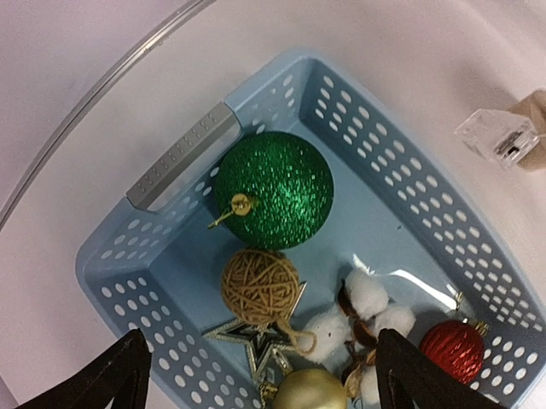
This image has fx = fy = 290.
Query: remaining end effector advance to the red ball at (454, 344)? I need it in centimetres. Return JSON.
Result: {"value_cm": 4.1}
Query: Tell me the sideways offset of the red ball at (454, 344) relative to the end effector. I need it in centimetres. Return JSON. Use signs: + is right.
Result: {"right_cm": 13.9}
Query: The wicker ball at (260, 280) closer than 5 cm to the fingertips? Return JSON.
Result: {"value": false}
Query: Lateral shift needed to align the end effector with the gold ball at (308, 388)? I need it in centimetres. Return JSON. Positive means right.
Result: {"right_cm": 3.1}
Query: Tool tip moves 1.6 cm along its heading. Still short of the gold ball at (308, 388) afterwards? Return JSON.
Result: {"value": true}
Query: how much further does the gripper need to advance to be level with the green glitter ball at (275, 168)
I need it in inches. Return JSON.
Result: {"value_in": 3.6}
